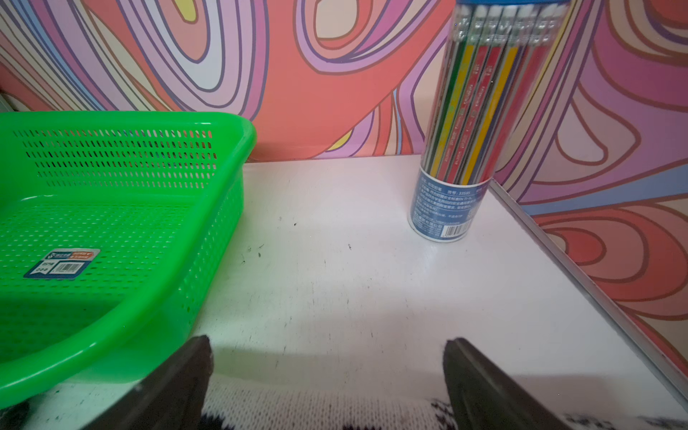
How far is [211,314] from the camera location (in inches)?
8.09

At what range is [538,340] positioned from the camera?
19.5 cm

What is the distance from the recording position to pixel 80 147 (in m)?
0.298

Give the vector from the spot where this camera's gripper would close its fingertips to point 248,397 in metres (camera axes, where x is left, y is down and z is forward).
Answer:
(0.046, 0.041, 0.034)

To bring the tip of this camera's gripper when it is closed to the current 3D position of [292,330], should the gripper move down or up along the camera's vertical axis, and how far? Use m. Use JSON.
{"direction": "down", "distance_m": 0.038}

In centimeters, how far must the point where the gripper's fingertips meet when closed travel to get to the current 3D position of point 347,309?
12.0

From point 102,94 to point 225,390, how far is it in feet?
1.474

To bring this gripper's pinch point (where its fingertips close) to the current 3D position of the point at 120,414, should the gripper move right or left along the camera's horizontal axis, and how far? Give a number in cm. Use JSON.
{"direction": "left", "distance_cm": 5.4}

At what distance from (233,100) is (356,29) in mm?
208

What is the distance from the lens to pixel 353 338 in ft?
0.635

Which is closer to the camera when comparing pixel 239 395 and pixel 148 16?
pixel 239 395

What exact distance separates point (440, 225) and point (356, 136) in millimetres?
230

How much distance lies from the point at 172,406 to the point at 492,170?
258 millimetres

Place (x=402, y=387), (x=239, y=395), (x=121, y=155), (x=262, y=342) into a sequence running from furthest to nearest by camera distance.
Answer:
(x=121, y=155) → (x=262, y=342) → (x=402, y=387) → (x=239, y=395)

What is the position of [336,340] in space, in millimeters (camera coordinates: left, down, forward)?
(-3, 93, 192)

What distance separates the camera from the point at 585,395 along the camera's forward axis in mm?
168

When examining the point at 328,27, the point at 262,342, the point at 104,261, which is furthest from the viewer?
the point at 328,27

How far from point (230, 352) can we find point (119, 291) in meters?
0.132

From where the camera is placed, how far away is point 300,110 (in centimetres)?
39.4

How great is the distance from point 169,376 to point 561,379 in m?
0.249

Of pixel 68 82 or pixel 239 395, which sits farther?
pixel 68 82

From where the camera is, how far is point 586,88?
10.09 inches

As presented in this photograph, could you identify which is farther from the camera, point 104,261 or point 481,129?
point 104,261

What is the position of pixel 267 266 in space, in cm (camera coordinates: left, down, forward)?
(6.5, 4.9, 24.3)

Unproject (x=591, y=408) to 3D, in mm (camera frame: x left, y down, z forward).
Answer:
(-175, 122, 163)

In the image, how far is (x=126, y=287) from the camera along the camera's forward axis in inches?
9.02

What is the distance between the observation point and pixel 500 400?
0.066 meters
